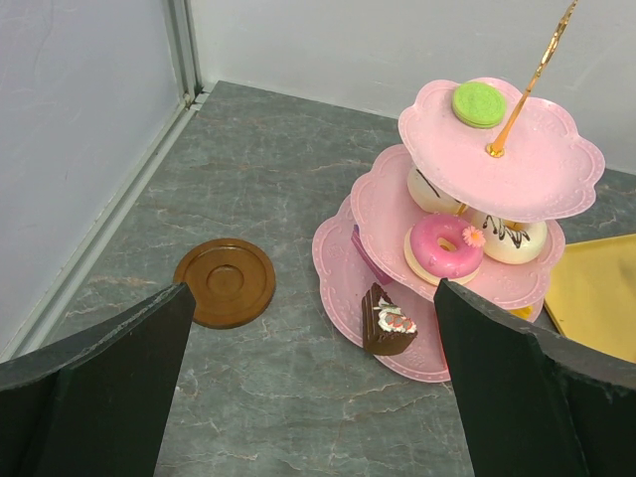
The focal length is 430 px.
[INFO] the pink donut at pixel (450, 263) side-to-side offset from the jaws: 113 mm to the right
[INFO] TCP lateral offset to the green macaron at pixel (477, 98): 135 mm to the right
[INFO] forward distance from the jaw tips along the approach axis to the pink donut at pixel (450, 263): 132 mm
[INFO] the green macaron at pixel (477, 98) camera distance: 355 mm
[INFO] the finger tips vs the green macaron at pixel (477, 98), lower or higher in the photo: lower
